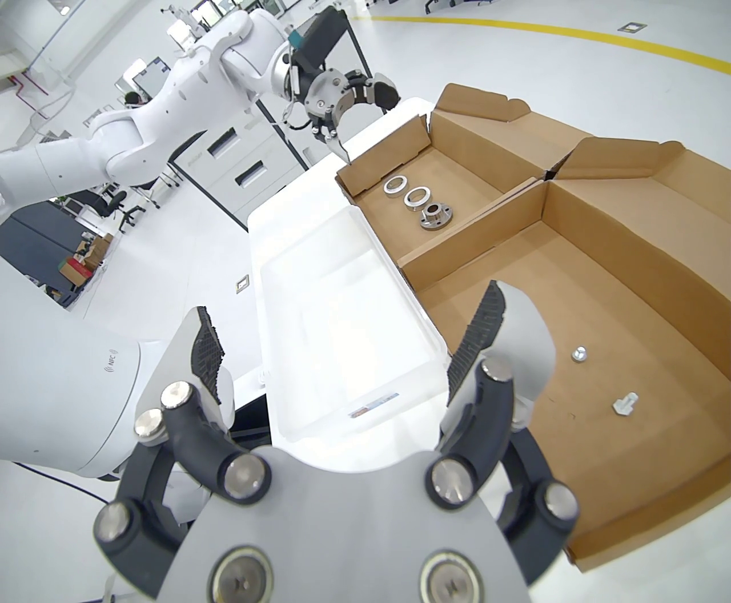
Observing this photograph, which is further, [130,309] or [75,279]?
[75,279]

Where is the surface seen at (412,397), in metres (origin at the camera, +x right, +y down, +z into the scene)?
(0.070, 0.124, 0.318)

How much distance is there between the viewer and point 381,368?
37.5 cm

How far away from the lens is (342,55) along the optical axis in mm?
862

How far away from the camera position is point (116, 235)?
4.485 metres

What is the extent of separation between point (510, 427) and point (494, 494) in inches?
10.50

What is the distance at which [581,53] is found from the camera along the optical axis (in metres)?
1.498

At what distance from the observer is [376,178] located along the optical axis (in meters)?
0.595

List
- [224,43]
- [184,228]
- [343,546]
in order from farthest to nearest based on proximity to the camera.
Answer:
1. [184,228]
2. [224,43]
3. [343,546]

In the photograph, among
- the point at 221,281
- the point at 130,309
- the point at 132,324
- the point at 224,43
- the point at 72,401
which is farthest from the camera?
the point at 130,309

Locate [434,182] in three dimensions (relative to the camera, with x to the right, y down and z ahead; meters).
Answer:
(0.155, -0.206, 0.516)

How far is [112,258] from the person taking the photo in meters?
3.983

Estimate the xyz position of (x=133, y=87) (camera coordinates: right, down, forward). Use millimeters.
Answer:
(-3339, -3131, 3995)

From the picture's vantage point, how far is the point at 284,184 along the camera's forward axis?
110.0 centimetres

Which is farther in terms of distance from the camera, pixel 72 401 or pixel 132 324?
pixel 132 324

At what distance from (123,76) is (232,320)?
503.8 centimetres

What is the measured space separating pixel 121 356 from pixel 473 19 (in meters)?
3.719

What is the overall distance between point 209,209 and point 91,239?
7.546 feet

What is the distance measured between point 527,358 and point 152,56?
6231 millimetres

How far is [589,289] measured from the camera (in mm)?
299

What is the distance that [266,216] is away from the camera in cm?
78.3

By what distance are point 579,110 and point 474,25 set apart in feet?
6.008

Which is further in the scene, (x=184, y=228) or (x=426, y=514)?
(x=184, y=228)
